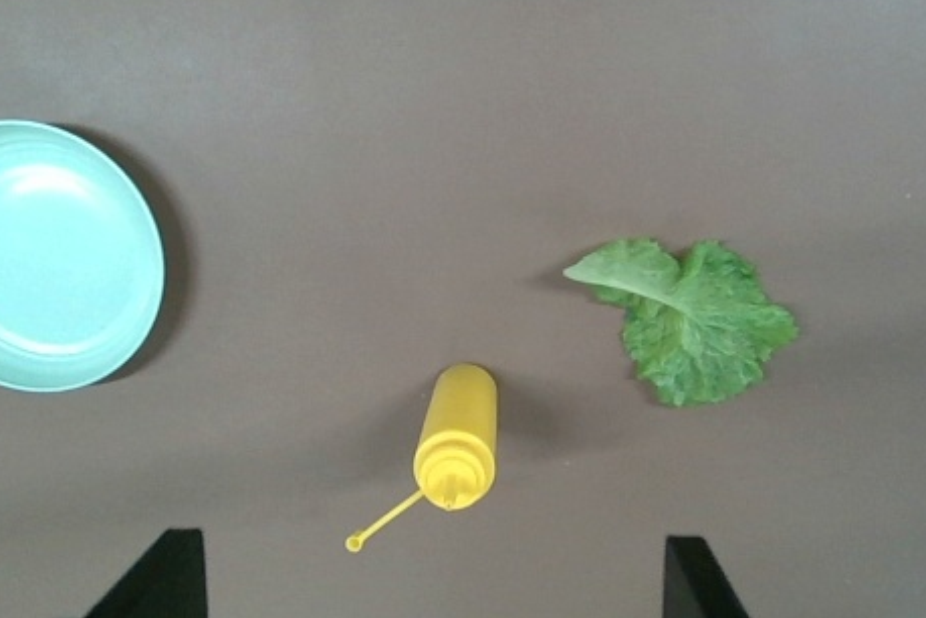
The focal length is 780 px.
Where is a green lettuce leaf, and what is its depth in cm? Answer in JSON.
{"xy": [701, 324], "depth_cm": 55.4}
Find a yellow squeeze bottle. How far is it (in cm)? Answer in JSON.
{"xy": [454, 465], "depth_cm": 44.0}
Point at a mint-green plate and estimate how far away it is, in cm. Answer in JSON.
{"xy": [29, 263], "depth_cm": 57.6}
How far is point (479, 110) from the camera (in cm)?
55.0
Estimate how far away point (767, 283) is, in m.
0.567
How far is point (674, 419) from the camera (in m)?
0.589
